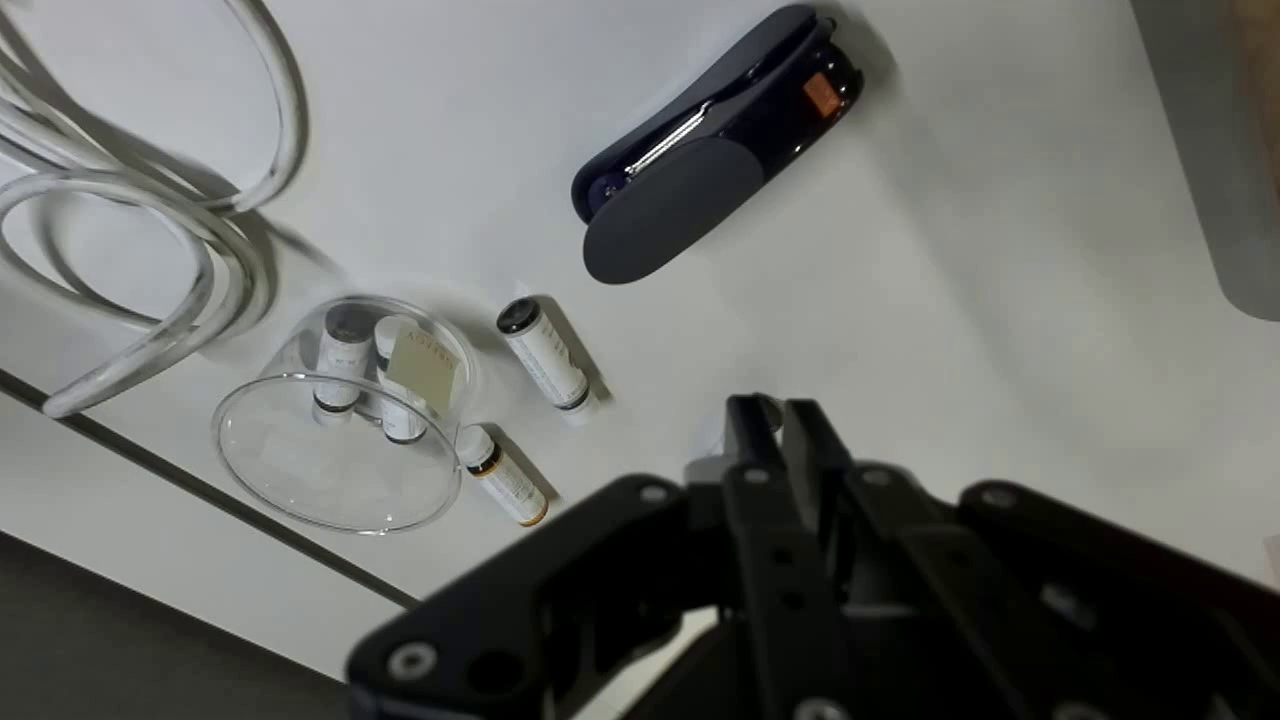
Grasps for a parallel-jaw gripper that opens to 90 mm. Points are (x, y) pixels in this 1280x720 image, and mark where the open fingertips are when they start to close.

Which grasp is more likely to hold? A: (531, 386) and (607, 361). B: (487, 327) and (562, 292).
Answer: A

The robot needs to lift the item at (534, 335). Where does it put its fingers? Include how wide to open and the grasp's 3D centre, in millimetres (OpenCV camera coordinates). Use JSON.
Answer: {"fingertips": [[503, 292], [596, 401]], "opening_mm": 89, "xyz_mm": [-49, -7, 398]}

